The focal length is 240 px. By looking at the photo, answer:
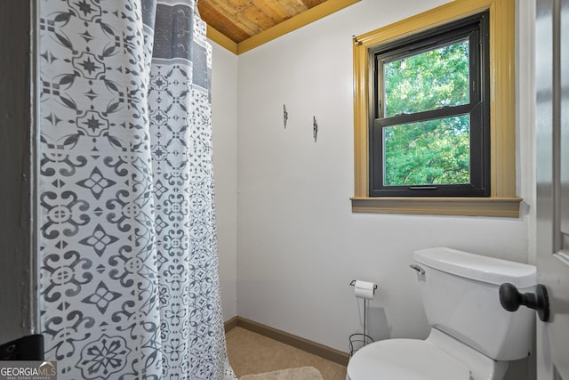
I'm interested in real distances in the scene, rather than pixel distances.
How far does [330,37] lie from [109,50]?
1.60 meters

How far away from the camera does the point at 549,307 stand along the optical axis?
1.56ft

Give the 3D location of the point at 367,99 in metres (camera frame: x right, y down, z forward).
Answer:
(0.54, -0.59, 1.55)

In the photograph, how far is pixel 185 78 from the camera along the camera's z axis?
742mm

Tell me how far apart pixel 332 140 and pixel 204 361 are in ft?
4.65

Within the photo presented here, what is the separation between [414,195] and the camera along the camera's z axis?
4.69ft

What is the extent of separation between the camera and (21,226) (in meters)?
0.27

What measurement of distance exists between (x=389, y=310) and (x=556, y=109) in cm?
133

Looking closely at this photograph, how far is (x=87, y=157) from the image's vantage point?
1.46 feet

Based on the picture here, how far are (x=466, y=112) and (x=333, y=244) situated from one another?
1.08 meters

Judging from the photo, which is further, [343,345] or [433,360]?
[343,345]

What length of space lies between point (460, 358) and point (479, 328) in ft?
0.59

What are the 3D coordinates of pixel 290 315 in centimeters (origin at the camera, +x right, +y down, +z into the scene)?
(4, 96, 183)

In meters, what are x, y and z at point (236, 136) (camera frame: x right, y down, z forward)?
(-0.43, -0.48, 2.15)

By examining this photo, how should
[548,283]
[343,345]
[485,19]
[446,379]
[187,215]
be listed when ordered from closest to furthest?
[548,283] < [187,215] < [446,379] < [485,19] < [343,345]

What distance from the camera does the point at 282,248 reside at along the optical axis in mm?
1870

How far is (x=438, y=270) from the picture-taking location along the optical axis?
1.11 m

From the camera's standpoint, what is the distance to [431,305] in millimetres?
1163

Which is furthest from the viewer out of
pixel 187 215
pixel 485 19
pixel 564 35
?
pixel 485 19

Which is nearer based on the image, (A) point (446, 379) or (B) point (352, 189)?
(A) point (446, 379)

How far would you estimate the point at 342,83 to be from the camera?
64.1 inches

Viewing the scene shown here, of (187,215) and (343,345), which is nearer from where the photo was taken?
(187,215)

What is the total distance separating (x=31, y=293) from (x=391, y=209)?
4.95 feet
